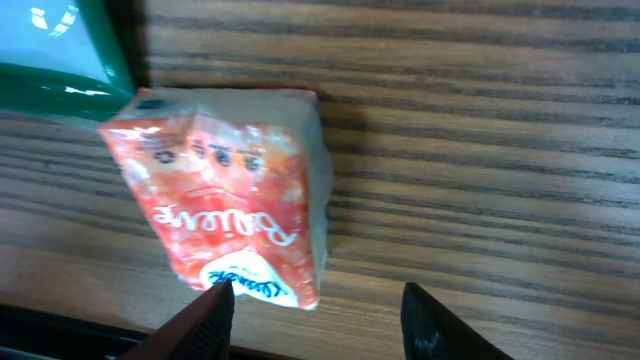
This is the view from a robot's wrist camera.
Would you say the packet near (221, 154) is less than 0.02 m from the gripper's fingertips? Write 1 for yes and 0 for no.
0
